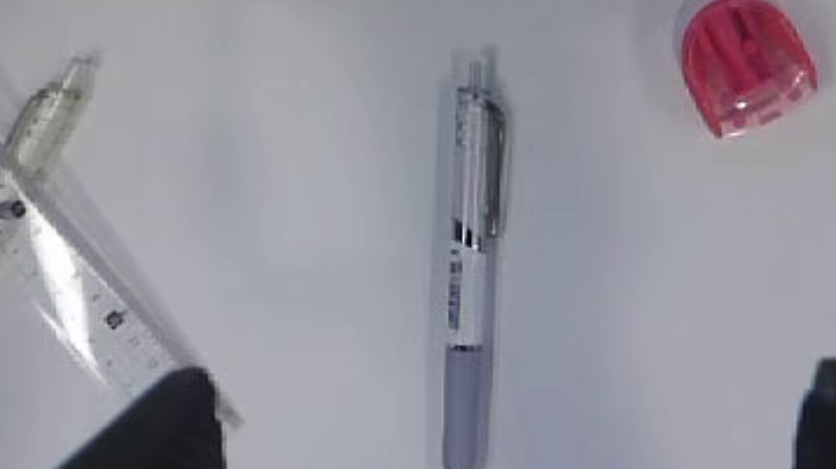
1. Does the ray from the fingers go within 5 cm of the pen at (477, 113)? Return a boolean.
False
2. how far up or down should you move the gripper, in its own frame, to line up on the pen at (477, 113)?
6.7 cm down
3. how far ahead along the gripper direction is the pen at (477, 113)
Approximately 24.2 cm
